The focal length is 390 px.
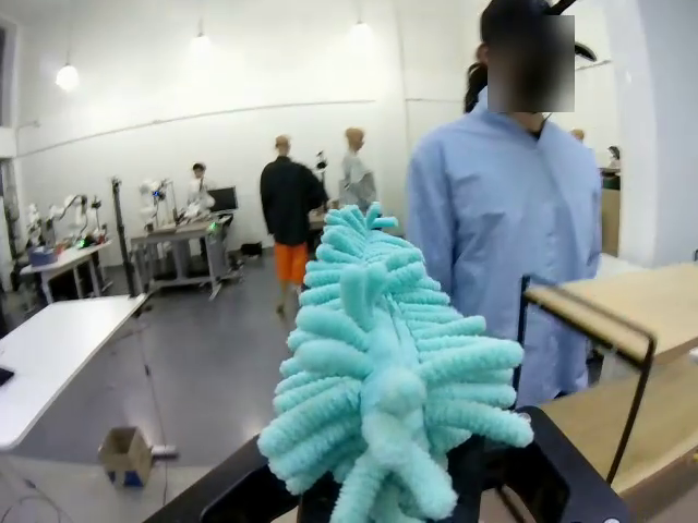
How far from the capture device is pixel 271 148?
5.637 metres

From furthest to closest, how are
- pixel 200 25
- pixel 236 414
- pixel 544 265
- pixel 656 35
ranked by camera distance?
pixel 200 25 → pixel 236 414 → pixel 656 35 → pixel 544 265

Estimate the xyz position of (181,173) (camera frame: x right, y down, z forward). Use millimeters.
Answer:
(-2661, -1629, 5399)

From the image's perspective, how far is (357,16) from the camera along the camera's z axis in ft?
16.889

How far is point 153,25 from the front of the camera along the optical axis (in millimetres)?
4433

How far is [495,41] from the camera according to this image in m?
0.582

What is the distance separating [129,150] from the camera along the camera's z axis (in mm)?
5047

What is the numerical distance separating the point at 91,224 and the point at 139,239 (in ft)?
6.104

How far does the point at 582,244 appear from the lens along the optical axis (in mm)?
701

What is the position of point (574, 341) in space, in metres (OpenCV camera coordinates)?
(0.447, 0.124, 0.722)

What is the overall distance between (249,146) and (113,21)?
3.138 meters

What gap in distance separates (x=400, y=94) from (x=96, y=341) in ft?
19.209

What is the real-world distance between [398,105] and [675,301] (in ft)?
20.315

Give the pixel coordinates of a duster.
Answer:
(382, 371)

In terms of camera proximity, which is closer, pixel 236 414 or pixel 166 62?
pixel 236 414

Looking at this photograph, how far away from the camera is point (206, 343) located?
3217 millimetres

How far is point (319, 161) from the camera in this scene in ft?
16.840

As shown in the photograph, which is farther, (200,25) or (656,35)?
(200,25)
